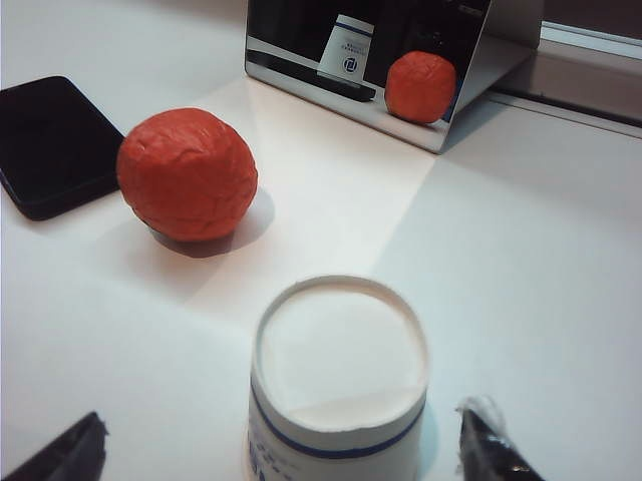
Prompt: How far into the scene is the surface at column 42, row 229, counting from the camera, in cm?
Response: 27.8 cm

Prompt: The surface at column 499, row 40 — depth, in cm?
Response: 44.0 cm

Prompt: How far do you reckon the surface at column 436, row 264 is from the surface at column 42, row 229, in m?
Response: 0.238 m

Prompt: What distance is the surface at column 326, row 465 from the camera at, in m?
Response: 0.130 m

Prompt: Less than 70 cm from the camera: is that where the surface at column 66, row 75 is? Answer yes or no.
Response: Yes

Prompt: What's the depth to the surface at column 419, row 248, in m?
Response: 0.276 m

